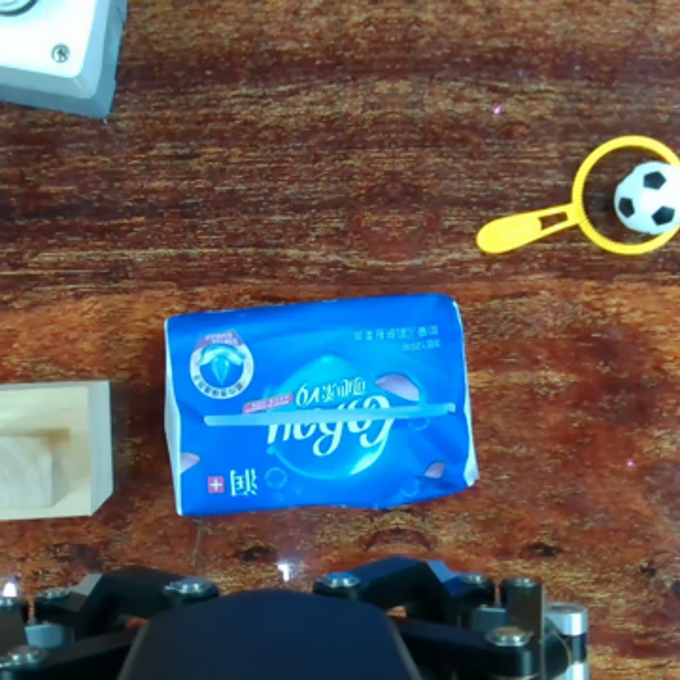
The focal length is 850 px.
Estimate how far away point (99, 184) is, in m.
0.443
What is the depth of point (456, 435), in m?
0.403
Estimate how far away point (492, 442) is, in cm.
44.9
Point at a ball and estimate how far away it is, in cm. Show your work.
Pixel: (652, 199)
Endpoints: (637, 231), (670, 165)
Apparent size = sqrt((670 - 637)**2 + (231 - 165)**2) = 74 px
True size ~ 3.4 cm
Depth = focal length * true size / apparent size = 850 * 3.4 / 74 = 39.1 cm
